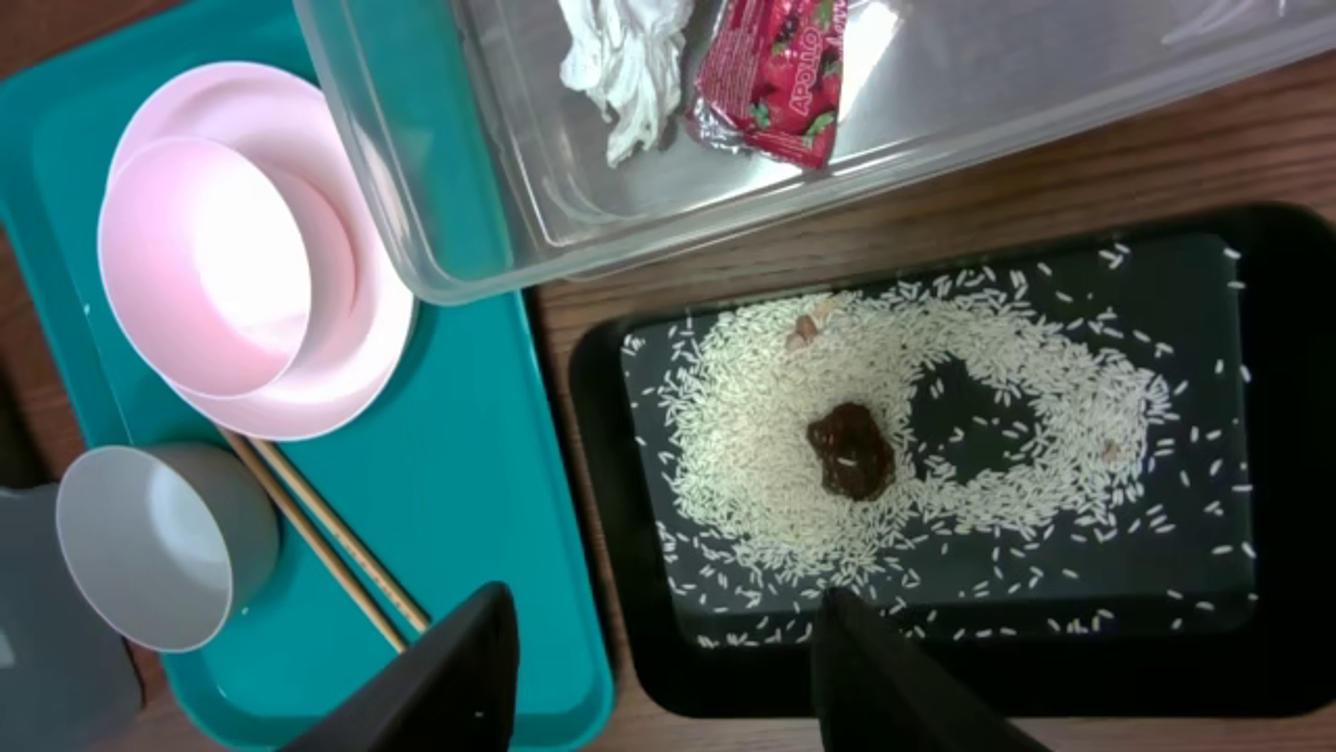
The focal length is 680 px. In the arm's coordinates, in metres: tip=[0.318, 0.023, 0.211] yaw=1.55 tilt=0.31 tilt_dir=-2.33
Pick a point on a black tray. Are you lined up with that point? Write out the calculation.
Black tray: at (1241, 665)
Spot straight below the gripper: (775, 348)
Gap right in the image ≈ 0.194 m
Gap up in the image ≈ -0.119 m
Image right, in the arm's axes = (cos(yaw), sin(yaw)) = (cos(1.55), sin(1.55)) = (0.021, 1.000)
Image up, in the arm's axes = (-sin(yaw), cos(yaw)) = (-1.000, 0.021)
Move = gap right × image right + gap up × image up = 0.194 × (0.021, 1.000) + (-0.119) × (-1.000, 0.021) = (0.123, 0.192) m
Target = tip + move = (0.318, 0.023) + (0.123, 0.192) = (0.441, 0.215) m
Distance to move = √(0.123² + 0.192²) = 0.228 m
Lined up (within 0.02 m)? 0.228 ≥ 0.02, so no
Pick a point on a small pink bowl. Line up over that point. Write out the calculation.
Small pink bowl: at (224, 253)
Spot straight below the gripper: (775, 348)
Gap right in the image ≈ -0.292 m
Gap up in the image ≈ 0.036 m
Image right, in the arm's axes = (cos(yaw), sin(yaw)) = (cos(1.55), sin(1.55)) = (0.021, 1.000)
Image up, in the arm's axes = (-sin(yaw), cos(yaw)) = (-1.000, 0.021)
Move = gap right × image right + gap up × image up = -0.292 × (0.021, 1.000) + 0.036 × (-1.000, 0.021) = (-0.042, -0.291) m
Target = tip + move = (0.318, 0.023) + (-0.042, -0.291) = (0.276, -0.268) m
Distance to move = √((-0.042)² + (-0.291)²) = 0.294 m
Lined up before moving (within 0.02 m)? 0.294 ≥ 0.02, so no
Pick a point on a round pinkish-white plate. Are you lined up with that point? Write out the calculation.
Round pinkish-white plate: at (243, 105)
Spot straight below the gripper: (775, 348)
Gap right in the image ≈ -0.264 m
Gap up in the image ≈ 0.109 m
Image right, in the arm's axes = (cos(yaw), sin(yaw)) = (cos(1.55), sin(1.55)) = (0.021, 1.000)
Image up, in the arm's axes = (-sin(yaw), cos(yaw)) = (-1.000, 0.021)
Move = gap right × image right + gap up × image up = -0.264 × (0.021, 1.000) + 0.109 × (-1.000, 0.021) = (-0.115, -0.262) m
Target = tip + move = (0.318, 0.023) + (-0.115, -0.262) = (0.203, -0.239) m
Distance to move = √((-0.115)² + (-0.262)²) = 0.286 m
Lined up (within 0.02 m)? 0.286 ≥ 0.02, so no
